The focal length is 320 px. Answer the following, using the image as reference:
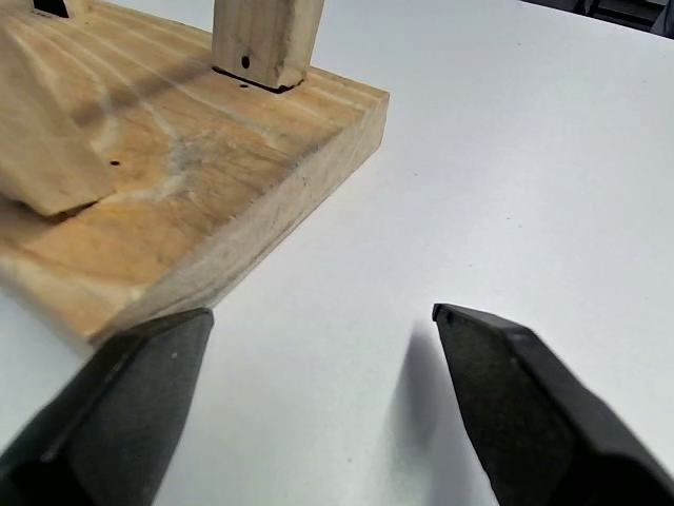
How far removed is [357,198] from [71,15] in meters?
0.25

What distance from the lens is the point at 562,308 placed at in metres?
0.12

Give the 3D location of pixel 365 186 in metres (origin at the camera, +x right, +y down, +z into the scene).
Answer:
(0.016, -0.045, 0.159)

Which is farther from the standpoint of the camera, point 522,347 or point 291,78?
point 291,78

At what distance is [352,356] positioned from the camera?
0.10 meters

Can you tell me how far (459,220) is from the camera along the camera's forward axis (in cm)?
14.5

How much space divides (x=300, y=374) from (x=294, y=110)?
11.9cm

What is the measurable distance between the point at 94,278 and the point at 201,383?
0.137ft

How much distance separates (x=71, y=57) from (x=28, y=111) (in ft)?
0.46

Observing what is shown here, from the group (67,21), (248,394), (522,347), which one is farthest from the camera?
(67,21)

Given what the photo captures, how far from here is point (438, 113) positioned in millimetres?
201

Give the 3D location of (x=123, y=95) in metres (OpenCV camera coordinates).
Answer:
(-0.097, -0.084, 0.148)

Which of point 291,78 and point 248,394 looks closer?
point 248,394

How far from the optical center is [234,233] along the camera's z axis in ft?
0.34

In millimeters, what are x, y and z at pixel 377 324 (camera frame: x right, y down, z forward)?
(15, 17, 112)

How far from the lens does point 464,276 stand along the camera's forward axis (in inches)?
4.99

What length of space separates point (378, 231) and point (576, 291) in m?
0.08

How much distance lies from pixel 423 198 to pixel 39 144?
140 mm

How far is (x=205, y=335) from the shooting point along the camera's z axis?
89 millimetres

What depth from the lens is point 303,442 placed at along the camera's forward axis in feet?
0.29

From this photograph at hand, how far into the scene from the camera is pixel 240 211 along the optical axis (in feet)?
0.34

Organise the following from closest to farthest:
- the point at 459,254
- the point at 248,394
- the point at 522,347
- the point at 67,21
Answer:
the point at 522,347, the point at 248,394, the point at 459,254, the point at 67,21
